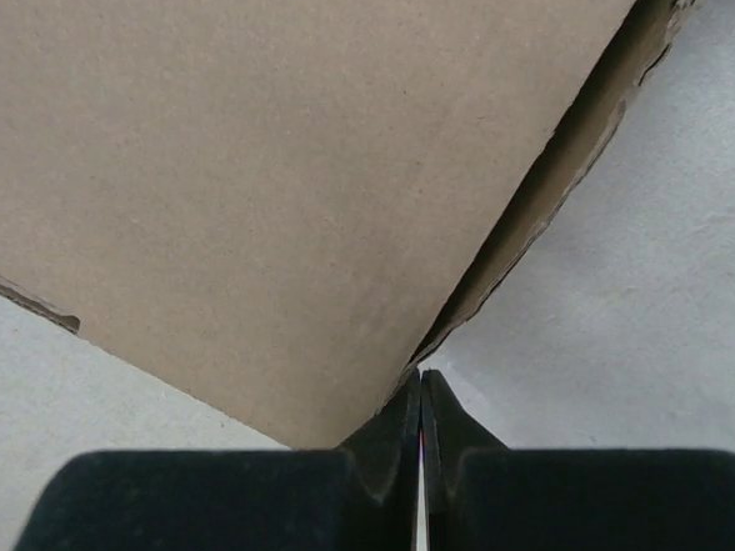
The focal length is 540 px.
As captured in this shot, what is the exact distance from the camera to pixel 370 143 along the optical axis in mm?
92

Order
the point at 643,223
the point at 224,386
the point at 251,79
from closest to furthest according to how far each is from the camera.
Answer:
the point at 251,79
the point at 224,386
the point at 643,223

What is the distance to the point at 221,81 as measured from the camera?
94mm

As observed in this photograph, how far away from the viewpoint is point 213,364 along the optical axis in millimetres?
113

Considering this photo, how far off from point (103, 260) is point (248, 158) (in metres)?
0.04

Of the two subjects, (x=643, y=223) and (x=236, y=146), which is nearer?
(x=236, y=146)

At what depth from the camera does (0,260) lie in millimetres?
113

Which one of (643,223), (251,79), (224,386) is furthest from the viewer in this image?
(643,223)

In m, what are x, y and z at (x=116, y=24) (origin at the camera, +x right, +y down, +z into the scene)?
(-0.041, -0.041, 0.094)

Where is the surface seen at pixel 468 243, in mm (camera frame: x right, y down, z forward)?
(18, -6, 94)

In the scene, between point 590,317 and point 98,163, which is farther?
point 590,317

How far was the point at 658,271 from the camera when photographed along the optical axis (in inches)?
5.85

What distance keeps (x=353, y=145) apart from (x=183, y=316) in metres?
0.05

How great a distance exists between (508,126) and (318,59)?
33 millimetres

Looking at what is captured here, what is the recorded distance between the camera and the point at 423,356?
0.11 metres

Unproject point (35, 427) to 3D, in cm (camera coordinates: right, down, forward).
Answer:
(-12.0, 5.6, 21.1)

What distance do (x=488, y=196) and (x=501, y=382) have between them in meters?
0.09

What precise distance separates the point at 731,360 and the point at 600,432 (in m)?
0.05

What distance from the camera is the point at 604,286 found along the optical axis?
0.15 meters

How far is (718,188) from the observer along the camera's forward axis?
0.14 metres

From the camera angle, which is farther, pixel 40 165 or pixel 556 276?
pixel 556 276

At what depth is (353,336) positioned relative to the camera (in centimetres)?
10.5

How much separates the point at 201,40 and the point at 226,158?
0.063 feet
